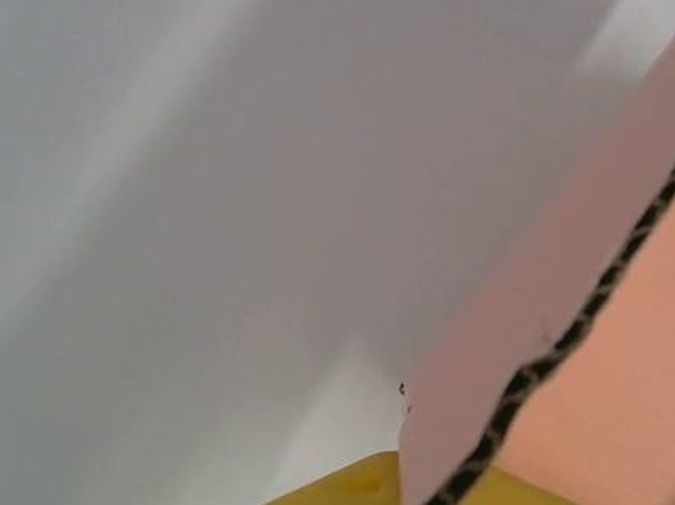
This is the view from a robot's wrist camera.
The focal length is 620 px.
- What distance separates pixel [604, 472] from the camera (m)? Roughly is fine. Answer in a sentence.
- In camera coordinates, pixel [604, 472] has a depth of 0.20 m.
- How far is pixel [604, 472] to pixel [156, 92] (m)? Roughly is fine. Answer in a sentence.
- In the real scene, pixel [604, 472] and pixel [156, 92] are separated by 0.22 m, point to point.
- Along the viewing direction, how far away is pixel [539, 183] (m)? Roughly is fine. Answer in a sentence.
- In this image, the depth of pixel [539, 183] is roughly 0.23 m.
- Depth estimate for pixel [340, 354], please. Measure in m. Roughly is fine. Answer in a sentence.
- Looking through the camera, pixel [340, 354] is about 0.23 m away.
